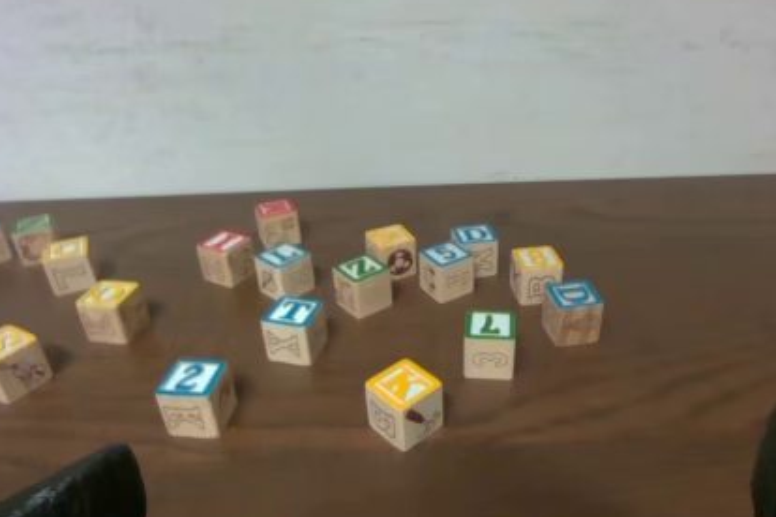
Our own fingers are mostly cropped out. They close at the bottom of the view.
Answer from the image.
Whether the plain yellow-faced cube at (6, 364) is to the gripper's right. True or false?
Answer:
false
Could you tell me how far to the left or right the plain-sided cube at (405, 420) is from the fingers? I need it in cm. Round it. Positive means right.
Answer:
-2
Moving forward 40 centimeters along where it's aimed, does the hand stay short of the plain yellow-faced cube at (6, 364)? True or false?
Answer:
false
Would the plain-sided cube at (405, 420) remain out ahead of the end effector after it moves 37 centimeters forward? True or false?
Answer:
false
